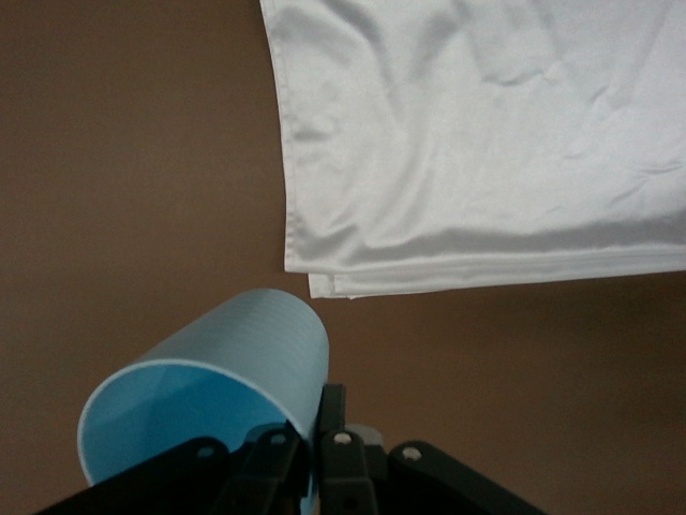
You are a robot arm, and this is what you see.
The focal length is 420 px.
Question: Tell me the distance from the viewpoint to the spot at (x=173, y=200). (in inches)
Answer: 19.3 in

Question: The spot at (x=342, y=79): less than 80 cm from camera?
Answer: Yes

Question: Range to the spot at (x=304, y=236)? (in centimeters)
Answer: 47.6 cm

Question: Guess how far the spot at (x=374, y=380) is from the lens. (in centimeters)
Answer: 50.6 cm

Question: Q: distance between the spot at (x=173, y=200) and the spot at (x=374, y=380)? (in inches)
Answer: 12.8 in

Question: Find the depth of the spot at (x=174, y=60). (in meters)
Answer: 0.465 m

